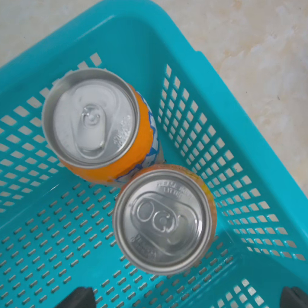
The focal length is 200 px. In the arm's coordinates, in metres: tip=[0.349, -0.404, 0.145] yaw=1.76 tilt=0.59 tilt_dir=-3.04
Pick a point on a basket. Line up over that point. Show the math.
Basket: at (255, 155)
Going straight down, the gripper lands at: (175, 241)
Offset right in the picture ≈ 0.047 m
Offset up in the picture ≈ 0.065 m
Picture right, in the arm's axes = (cos(yaw), sin(yaw)) = (cos(1.76), sin(1.76)) = (-0.188, 0.982)
Picture up, in the arm's axes = (-sin(yaw), cos(yaw)) = (-0.982, -0.188)
Move = offset right × picture right + offset up × picture up = 0.047 × (-0.188, 0.982) + 0.065 × (-0.982, -0.188) = (-0.073, 0.034) m
Goal = tip + move = (0.349, -0.404) + (-0.073, 0.034) = (0.276, -0.370) m
Length of the move = √((-0.073)² + 0.034²) = 0.081 m
Lined up before the move (within 0.02 m)? 0.081 ≥ 0.02, so no
